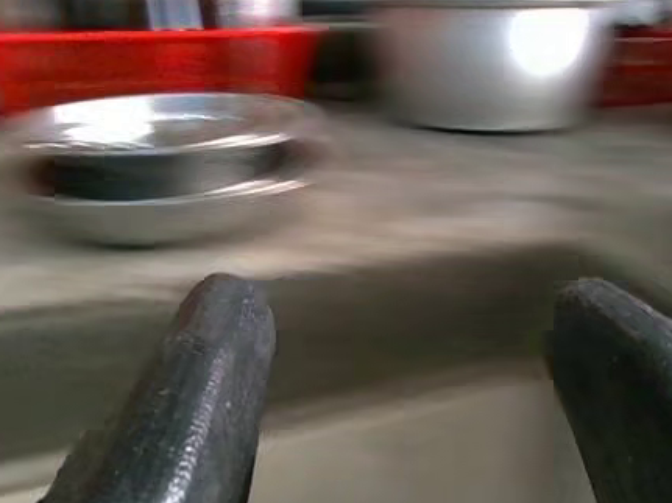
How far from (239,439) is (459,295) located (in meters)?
0.262

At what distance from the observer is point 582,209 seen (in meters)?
0.377

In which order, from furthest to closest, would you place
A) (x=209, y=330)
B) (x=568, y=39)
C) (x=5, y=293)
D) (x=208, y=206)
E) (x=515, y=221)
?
(x=568, y=39) → (x=515, y=221) → (x=208, y=206) → (x=5, y=293) → (x=209, y=330)

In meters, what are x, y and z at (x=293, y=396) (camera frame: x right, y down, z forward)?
(-0.021, 0.073, 0.321)

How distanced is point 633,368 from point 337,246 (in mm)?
251

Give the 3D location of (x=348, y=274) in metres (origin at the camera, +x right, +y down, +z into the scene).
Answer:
(0.006, 0.011, 0.302)

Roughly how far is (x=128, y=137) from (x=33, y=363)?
0.186m

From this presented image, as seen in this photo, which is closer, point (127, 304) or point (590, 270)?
point (127, 304)

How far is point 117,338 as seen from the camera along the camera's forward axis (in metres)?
0.280

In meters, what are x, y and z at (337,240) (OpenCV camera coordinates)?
(0.001, -0.006, 0.329)

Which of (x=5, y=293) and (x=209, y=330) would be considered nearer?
(x=209, y=330)

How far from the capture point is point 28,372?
275 millimetres

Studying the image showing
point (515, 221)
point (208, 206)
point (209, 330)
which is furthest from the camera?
point (515, 221)

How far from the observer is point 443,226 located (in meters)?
0.350

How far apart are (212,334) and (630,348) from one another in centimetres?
5.0

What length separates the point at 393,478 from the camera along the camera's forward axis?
1.189 feet

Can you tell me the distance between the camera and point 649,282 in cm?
28.3

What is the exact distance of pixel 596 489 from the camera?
0.083 metres

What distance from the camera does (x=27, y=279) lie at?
0.281 meters

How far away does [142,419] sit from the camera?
6.3 cm

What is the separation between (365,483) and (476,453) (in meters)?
0.069

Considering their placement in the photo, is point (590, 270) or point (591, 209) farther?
point (591, 209)
